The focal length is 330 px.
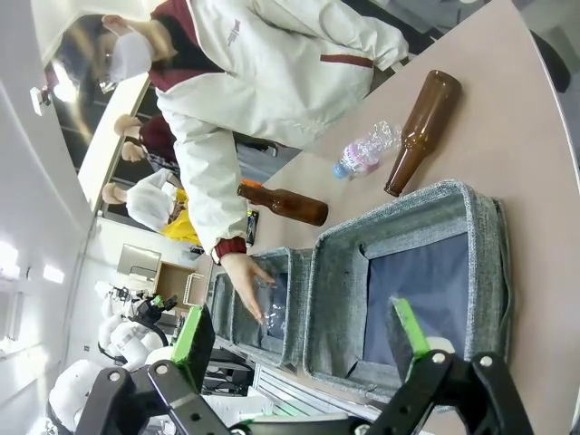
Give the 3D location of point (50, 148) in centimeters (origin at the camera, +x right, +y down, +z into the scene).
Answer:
(-251.6, -78.8, 273.9)

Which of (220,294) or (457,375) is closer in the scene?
(457,375)

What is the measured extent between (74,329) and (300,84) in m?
5.760

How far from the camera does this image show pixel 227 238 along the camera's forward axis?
0.727 m

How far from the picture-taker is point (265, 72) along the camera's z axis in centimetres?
67.7

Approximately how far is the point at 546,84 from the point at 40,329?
477.4 cm

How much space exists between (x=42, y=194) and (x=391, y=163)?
11.920 ft

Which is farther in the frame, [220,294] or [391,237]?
[220,294]

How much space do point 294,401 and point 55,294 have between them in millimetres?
4419

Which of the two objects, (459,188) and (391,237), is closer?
(459,188)

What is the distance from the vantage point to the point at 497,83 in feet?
1.150

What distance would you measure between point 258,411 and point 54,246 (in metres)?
3.902

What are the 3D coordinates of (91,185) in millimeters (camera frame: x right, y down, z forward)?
(-3582, -684, 5139)

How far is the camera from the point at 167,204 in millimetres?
2700

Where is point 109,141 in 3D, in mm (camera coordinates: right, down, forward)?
(-3133, -1408, 4977)

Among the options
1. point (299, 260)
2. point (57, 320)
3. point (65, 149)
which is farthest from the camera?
point (57, 320)

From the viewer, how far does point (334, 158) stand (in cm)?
72.6

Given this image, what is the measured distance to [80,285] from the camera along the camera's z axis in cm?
492.9

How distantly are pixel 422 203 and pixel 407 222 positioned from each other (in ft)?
0.257

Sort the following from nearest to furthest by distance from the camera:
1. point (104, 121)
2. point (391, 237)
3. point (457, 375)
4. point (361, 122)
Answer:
1. point (457, 375)
2. point (391, 237)
3. point (361, 122)
4. point (104, 121)

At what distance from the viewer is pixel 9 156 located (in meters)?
1.913

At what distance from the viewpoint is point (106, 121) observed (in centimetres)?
481.1

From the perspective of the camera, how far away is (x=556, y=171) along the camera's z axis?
0.261 m
